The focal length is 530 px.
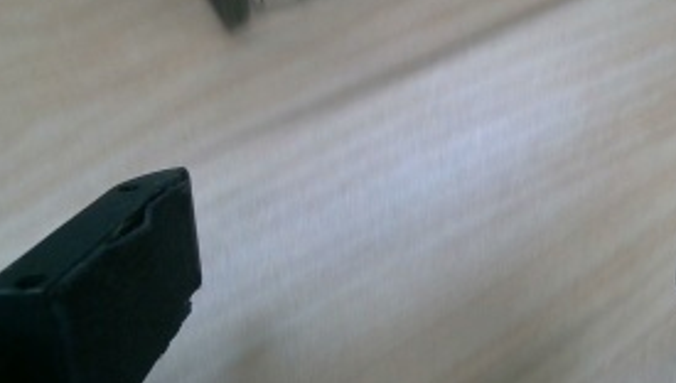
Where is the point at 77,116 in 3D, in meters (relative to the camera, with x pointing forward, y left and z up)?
(0.145, 0.068, 0.020)

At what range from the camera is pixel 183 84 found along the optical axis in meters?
0.149

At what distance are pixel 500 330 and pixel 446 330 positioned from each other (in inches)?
0.48

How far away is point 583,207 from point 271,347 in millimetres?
83

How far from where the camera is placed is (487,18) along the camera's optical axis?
159mm

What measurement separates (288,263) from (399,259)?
2.6 cm

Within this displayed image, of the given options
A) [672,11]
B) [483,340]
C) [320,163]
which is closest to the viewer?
[483,340]

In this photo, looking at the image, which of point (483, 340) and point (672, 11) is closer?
point (483, 340)

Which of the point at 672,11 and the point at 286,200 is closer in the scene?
the point at 286,200

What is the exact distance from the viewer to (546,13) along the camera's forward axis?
160 millimetres

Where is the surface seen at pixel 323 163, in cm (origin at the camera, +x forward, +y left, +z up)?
(13.9, 0.4, 0.7)

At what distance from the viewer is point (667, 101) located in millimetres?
144

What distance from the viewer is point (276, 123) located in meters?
0.145

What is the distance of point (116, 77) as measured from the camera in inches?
5.92

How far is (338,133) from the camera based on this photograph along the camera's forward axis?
14.3cm

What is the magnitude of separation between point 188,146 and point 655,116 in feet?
0.421

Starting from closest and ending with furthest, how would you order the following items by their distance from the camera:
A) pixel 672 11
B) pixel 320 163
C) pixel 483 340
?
pixel 483 340
pixel 320 163
pixel 672 11

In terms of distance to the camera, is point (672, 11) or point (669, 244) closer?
point (669, 244)

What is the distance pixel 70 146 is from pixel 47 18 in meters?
0.047

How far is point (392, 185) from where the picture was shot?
0.447 ft

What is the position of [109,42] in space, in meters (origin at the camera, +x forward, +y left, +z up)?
(0.156, 0.066, 0.043)

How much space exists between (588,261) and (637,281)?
0.012 m

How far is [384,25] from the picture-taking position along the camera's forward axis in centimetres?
15.8
